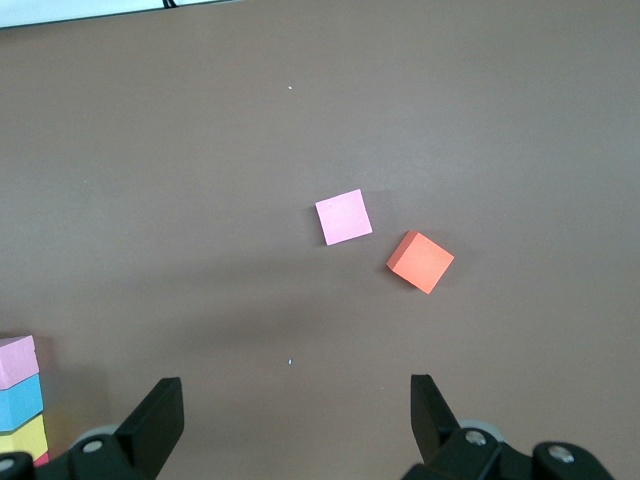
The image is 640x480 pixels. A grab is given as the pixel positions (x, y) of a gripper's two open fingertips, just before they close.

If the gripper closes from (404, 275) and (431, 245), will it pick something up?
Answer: No

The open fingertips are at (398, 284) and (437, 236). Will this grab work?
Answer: Yes

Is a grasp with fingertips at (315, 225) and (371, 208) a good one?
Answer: Yes

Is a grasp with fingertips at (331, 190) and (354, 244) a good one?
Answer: Yes

